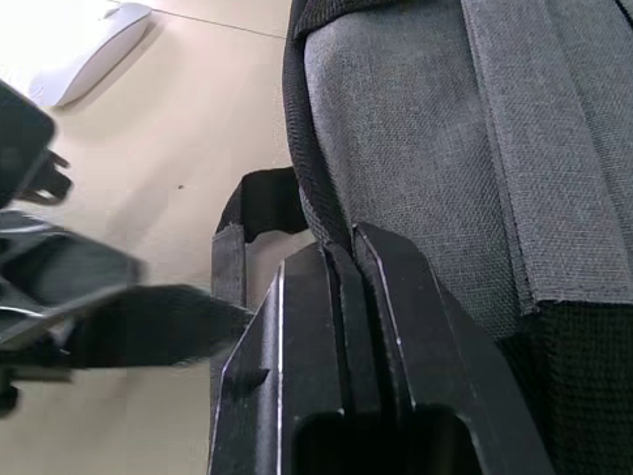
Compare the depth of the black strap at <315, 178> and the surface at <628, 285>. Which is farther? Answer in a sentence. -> The farther one is the black strap at <315, 178>.
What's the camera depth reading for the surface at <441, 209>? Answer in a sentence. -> It's about 10.6 cm away.
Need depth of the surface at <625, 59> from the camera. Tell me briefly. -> Maybe 11.8 cm.
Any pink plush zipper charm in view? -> No
